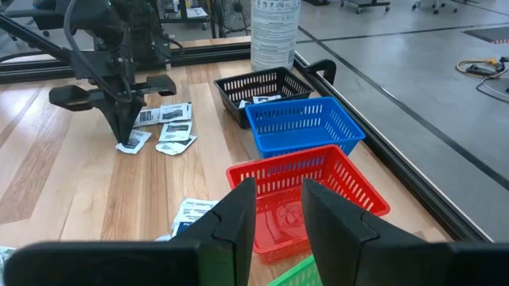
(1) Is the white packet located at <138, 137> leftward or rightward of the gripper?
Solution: Left, I think.
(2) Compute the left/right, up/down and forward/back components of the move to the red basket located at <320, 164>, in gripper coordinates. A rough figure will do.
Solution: The fingertips will meet the red basket located at <320, 164> after a gripper-frame move of 8 cm to the right, 9 cm down and 22 cm forward.
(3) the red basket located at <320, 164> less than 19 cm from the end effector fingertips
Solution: No
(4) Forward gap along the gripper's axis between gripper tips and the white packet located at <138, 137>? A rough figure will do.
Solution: Approximately 31 cm.
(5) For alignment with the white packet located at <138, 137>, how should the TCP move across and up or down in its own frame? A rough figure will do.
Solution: Go 21 cm to the left and 9 cm down.
